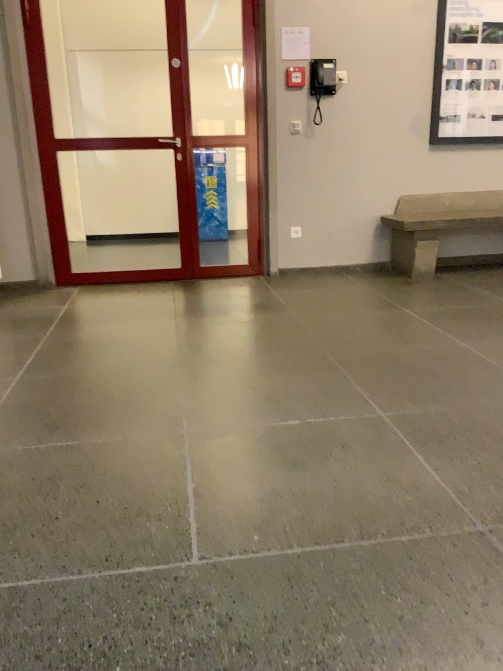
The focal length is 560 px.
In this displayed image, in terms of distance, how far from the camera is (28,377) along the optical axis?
255cm

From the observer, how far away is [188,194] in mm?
4410

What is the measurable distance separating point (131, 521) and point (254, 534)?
1.09 feet

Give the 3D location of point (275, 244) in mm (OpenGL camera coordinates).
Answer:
(202, 689, -4559)

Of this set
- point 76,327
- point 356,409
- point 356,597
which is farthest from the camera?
point 76,327

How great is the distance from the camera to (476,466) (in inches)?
66.9

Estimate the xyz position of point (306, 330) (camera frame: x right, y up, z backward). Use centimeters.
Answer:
(31, -1, -311)

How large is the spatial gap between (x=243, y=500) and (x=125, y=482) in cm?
37

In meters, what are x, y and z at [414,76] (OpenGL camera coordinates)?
(1.27, 1.95, -4.32)

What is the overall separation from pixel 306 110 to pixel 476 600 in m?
3.81

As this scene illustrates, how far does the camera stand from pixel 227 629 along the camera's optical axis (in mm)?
1129

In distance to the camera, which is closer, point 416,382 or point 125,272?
point 416,382

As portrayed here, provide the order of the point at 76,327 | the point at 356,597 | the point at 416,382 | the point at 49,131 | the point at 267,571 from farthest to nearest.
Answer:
the point at 49,131, the point at 76,327, the point at 416,382, the point at 267,571, the point at 356,597

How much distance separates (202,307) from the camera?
3707 mm

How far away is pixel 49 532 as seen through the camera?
144 centimetres

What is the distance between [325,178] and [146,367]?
253 centimetres

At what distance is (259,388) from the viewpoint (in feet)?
7.69

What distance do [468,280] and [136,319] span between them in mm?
2477

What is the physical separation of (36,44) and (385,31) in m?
2.54

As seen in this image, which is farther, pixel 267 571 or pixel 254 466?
pixel 254 466

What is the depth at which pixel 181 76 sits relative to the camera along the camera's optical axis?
415cm

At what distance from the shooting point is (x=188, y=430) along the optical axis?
198 centimetres
